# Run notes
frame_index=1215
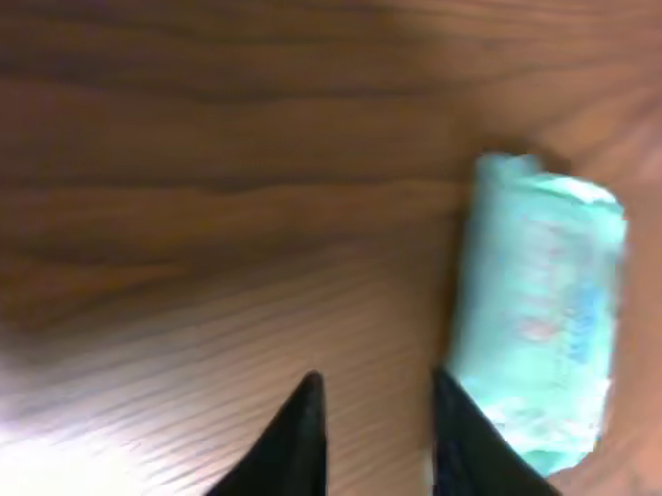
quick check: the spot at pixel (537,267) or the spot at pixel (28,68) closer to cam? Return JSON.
{"answer": "spot at pixel (28,68)"}
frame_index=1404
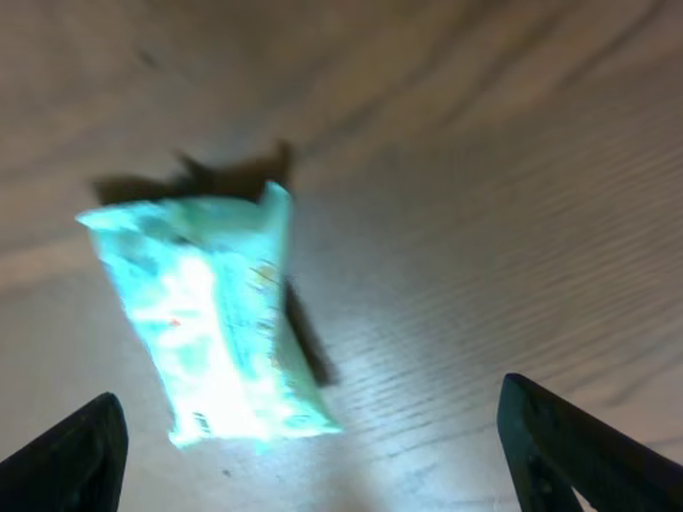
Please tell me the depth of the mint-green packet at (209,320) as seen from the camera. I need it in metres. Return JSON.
{"answer_m": 0.178}
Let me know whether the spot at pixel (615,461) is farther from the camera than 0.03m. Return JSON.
{"answer": true}
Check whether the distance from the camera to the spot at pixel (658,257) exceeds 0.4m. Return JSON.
{"answer": false}
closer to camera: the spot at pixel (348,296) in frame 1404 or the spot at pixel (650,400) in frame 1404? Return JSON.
{"answer": "spot at pixel (348,296) in frame 1404"}
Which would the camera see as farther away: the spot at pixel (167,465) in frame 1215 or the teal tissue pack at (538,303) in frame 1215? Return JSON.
{"answer": "teal tissue pack at (538,303) in frame 1215"}
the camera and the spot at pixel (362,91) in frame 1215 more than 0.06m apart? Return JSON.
{"answer": true}
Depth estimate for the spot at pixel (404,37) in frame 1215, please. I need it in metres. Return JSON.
{"answer_m": 0.158}
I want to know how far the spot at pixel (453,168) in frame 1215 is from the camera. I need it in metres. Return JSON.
{"answer_m": 0.171}
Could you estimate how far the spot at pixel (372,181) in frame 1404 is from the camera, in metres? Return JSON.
{"answer_m": 0.199}
